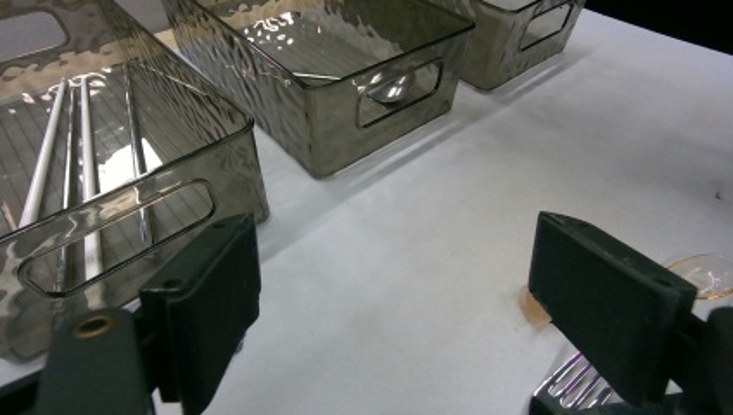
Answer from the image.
Would you say pixel <645, 296> lies more than 100 millimetres from where the camera is?
no
How far back from the lens is pixel <76, 97>, in millimeters? Number only.
323
what's the real distance pixel <580, 280> to pixel <317, 134>
Measure in millimeters. Number only.
191
Quick one: depth of pixel <464, 369>, in millimeters? Number only.
190
Could you estimate how far pixel <510, 379> is from the camera, in millimeters? Number only.
187
Is it the case that pixel <580, 280> lies farther from the camera than pixel <317, 134>?
no
Does pixel <605, 277> lie beyond 100 millimetres of the camera?
no
